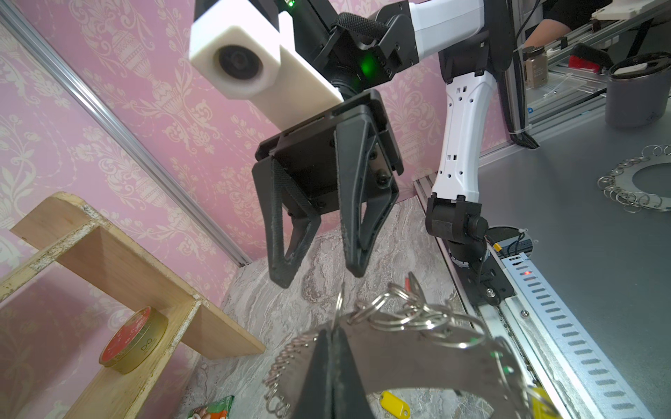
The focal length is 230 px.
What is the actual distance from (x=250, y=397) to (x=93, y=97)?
0.835m

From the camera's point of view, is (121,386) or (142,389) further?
(121,386)

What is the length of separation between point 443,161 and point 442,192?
4.9 centimetres

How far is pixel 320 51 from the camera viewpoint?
19.6 centimetres

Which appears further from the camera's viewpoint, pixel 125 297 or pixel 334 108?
pixel 125 297

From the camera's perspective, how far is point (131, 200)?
0.685 metres

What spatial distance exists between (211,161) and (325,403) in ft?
2.677

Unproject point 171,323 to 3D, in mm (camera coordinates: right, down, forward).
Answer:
(-307, 209, 448)

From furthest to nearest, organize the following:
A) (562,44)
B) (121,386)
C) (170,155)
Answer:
(562,44) > (170,155) > (121,386)

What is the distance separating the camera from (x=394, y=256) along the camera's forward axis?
1.895 feet

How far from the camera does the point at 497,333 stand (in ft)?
1.207

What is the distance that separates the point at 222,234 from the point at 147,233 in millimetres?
246

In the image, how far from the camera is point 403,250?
22.76 inches

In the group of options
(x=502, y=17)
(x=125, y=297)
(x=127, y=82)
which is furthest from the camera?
(x=127, y=82)

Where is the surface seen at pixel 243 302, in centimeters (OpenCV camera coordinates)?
(-28.2, 28.9, 74.7)

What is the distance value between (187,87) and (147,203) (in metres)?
0.350

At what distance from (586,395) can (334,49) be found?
0.462 m

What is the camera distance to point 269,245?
0.449ft

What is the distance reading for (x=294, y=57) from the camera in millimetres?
130

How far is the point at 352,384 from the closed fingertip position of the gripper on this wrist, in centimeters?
2.9

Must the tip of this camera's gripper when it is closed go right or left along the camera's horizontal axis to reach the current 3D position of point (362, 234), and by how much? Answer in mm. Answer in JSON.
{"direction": "right", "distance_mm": 18}

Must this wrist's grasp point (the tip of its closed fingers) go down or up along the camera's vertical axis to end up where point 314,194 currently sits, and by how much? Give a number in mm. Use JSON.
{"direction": "up", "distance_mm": 59}

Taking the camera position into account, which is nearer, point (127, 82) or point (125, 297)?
point (125, 297)

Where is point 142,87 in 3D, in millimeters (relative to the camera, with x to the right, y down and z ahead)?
(-523, -303, 645)

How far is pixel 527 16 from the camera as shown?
486 millimetres

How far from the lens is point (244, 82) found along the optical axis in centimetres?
12.5

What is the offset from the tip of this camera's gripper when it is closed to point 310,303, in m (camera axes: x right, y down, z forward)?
(-0.055, 0.184, 0.509)
